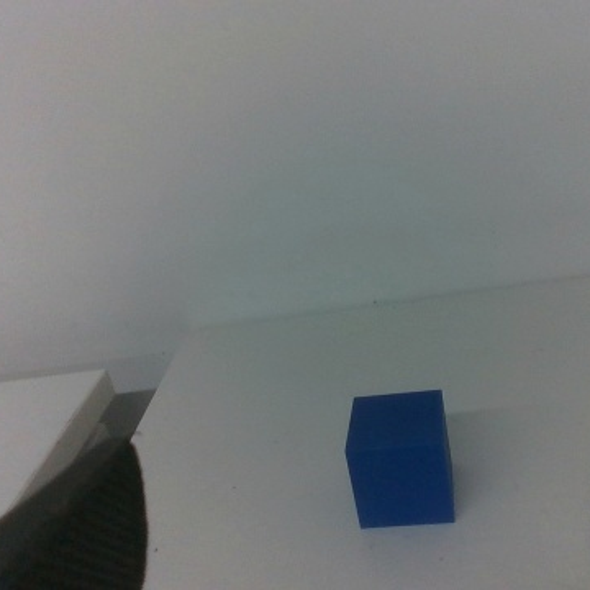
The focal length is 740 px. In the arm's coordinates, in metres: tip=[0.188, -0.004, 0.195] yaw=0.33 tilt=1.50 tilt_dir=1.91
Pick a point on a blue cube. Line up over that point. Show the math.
Blue cube: pixel (399, 459)
Where the gripper would land: below the image
Error right in the image ≈ 0.003 m
Error up in the image ≈ 0.207 m
Image right, in the arm's axes = (cos(yaw), sin(yaw)) = (cos(0.33), sin(0.33)) = (0.946, 0.324)
Image up, in the arm's axes = (-sin(yaw), cos(yaw)) = (-0.324, 0.946)
Move = error right × image right + error up × image up = 0.003 × (0.946, 0.324) + 0.207 × (-0.324, 0.946) = (-0.064, 0.197) m
Goal = tip + move = (0.188, -0.004) + (-0.064, 0.197) = (0.124, 0.193) m
Length of the move = √((-0.064)² + 0.197²) = 0.207 m
Lined up already (within 0.02 m)? 0.207 ≥ 0.02, so no
